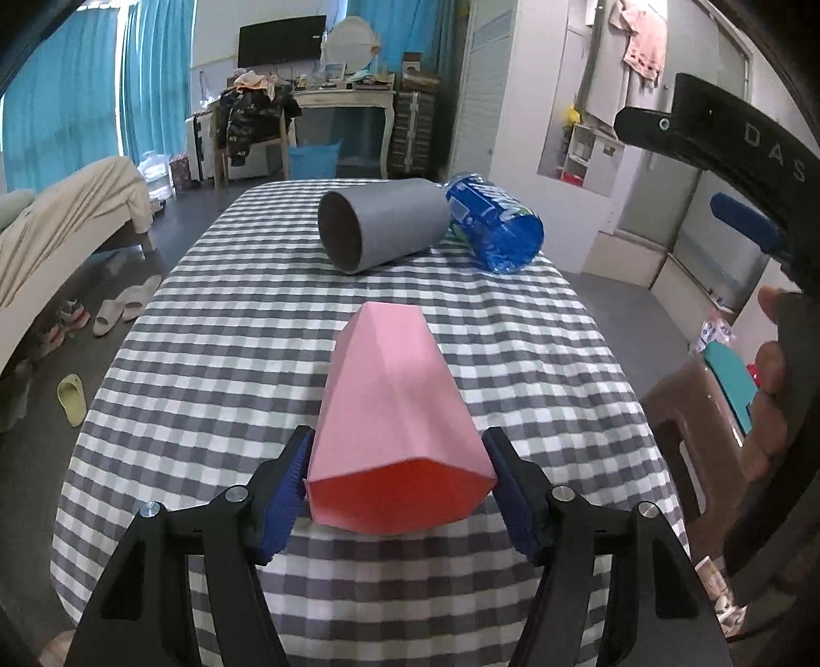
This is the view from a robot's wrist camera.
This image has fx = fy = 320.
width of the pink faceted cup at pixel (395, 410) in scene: 5.4 cm
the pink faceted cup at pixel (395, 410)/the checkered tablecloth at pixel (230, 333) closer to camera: The pink faceted cup
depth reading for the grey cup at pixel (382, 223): 22.1 cm
